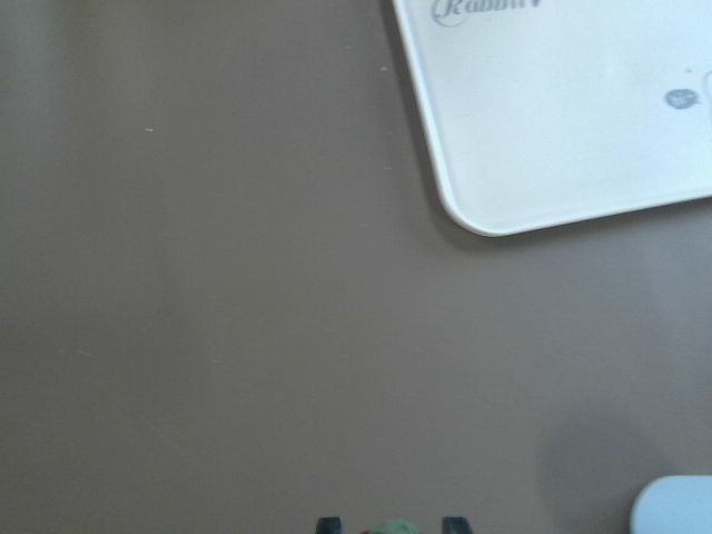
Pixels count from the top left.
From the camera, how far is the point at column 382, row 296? 31.2 centimeters
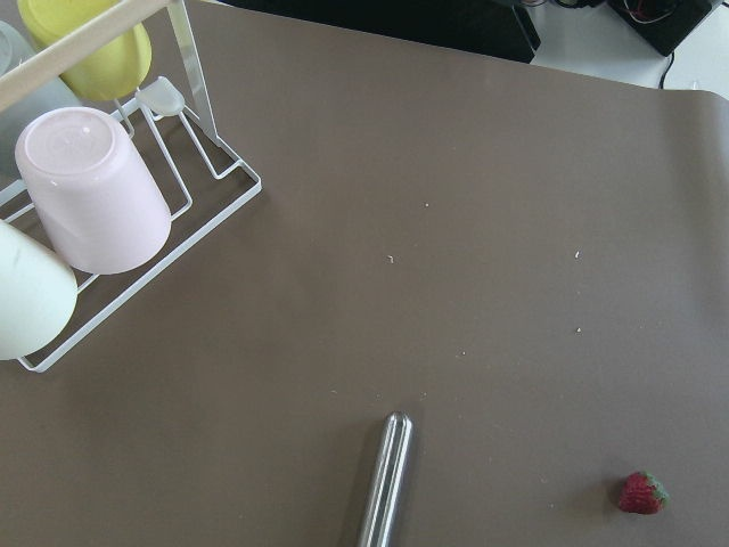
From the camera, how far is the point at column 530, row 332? 46.3 centimeters
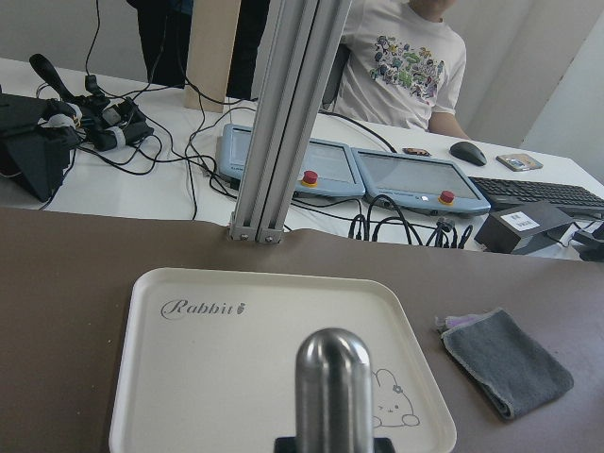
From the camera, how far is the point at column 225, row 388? 40.0 centimeters
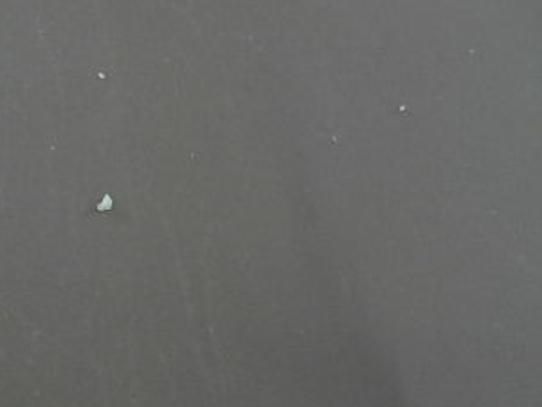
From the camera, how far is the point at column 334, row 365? 20.8 centimeters
